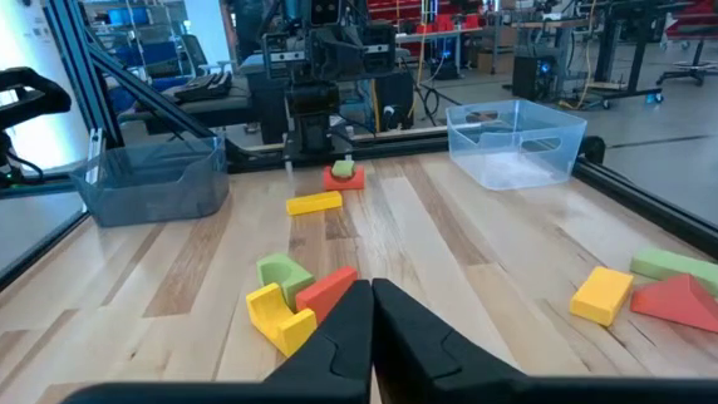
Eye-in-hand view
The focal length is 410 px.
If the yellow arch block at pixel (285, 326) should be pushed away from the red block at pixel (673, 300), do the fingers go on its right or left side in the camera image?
right
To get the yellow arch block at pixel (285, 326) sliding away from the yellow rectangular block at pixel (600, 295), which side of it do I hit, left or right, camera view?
right
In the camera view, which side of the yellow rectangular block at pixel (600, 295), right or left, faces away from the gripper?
right
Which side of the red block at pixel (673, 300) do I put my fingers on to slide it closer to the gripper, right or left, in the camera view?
right
